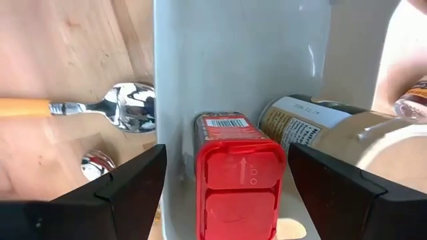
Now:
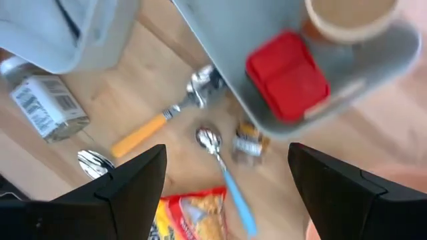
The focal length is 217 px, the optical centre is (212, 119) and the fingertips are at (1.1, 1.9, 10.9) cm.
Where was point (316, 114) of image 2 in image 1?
out of view
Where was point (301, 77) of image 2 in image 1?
[256, 205]
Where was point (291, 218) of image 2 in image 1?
out of view
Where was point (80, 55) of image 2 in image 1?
out of view
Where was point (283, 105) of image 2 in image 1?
[213, 231]
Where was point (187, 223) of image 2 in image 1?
out of view
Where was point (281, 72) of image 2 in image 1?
[237, 191]
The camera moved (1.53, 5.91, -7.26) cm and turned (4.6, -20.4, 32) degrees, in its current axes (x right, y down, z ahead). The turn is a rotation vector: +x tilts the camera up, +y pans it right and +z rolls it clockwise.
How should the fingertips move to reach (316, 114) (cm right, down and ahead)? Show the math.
Match in image 1: out of view, so can't triangulate
Depth by eye ≈ 17.9 cm
Right of the camera = (x - centre x) · depth / focal length = (316 - 212) · 17.9 / 217 = 8.6 cm
Down from the camera = (y - centre y) · depth / focal length = (114 - 119) · 17.9 / 217 = -0.4 cm
From the fingertips = (right, down, depth) - fingertips = (8.6, -0.4, 17.9) - (1.1, 1.9, 10.9) = (7.5, -2.3, 7.0) cm
Is that point where the fingertips would close? no
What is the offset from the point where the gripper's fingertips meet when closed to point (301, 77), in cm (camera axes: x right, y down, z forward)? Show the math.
Match in image 1: (256, 205)
Lens distortion: small
Corrected for the turn = (256, 205) rotated by (-4.6, 20.4, -32) degrees = (404, 175)
Shift in x = 404 - 301 = 103 px
Pixels from centre = 404 - 212 = 192 px
Depth = (focal length · move right - pixels from centre · move ahead) / shift = (217 · 1.53 - 192 · (-7.26)) / 103 = (332.01 - (-1393.92)) / 103 = 1725.93 / 103 = 16.8 cm
Right of the camera = (x - centre x) · depth / focal length = (301 - 212) · 16.8 / 217 = 6.9 cm
Down from the camera = (y - centre y) · depth / focal length = (77 - 119) · 16.8 / 217 = -3.3 cm
From the fingertips = (right, down, depth) - fingertips = (6.9, -3.3, 16.8) - (1.1, 1.9, 10.9) = (5.8, -5.2, 5.9) cm
Is that point where the fingertips would close? no
